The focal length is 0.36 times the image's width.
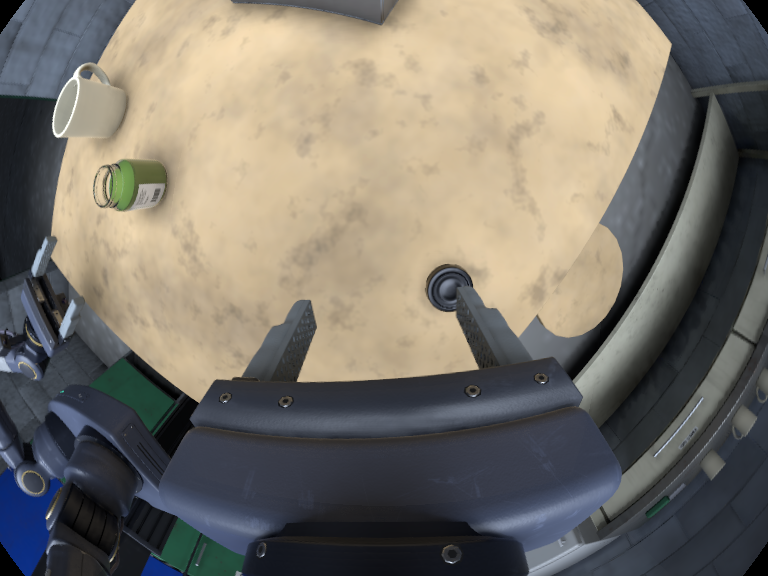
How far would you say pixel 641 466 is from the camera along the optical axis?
498mm

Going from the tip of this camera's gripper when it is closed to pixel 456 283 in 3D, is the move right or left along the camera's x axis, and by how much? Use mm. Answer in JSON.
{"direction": "right", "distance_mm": 74}

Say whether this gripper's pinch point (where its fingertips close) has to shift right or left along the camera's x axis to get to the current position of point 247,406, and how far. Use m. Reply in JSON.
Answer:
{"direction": "left", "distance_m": 0.039}

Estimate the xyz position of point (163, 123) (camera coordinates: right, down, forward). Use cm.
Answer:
(-27.1, -20.2, 22.1)

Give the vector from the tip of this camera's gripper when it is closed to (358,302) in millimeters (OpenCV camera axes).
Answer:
(-27, 4, 131)

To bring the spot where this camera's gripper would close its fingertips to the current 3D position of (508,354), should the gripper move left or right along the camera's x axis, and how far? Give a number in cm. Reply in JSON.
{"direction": "right", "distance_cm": 4.7}

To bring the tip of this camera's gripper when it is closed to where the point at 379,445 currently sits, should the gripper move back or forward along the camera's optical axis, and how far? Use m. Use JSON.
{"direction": "back", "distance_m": 0.109}

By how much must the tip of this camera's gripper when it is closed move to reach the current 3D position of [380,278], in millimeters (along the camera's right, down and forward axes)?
(-4, -22, 123)

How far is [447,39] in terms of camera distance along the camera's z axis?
0.665 ft

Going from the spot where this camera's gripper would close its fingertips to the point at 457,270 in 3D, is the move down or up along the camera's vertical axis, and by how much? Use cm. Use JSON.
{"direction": "up", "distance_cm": 2.9}

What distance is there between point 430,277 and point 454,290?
0.093ft

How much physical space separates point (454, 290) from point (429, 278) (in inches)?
1.13

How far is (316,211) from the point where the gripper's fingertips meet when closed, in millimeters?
150

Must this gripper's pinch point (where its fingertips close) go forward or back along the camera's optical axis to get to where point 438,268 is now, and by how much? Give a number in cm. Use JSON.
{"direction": "forward", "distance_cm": 11.5}

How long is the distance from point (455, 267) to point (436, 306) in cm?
4.5

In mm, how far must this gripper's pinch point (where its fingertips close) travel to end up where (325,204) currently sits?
148

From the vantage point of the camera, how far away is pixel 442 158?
24.7 cm

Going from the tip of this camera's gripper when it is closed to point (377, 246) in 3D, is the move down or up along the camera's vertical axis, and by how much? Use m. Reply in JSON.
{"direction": "up", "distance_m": 0.053}

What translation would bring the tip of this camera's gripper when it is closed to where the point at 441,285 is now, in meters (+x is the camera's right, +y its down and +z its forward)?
(0.058, -0.014, 0.113)

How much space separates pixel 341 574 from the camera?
2.3 centimetres
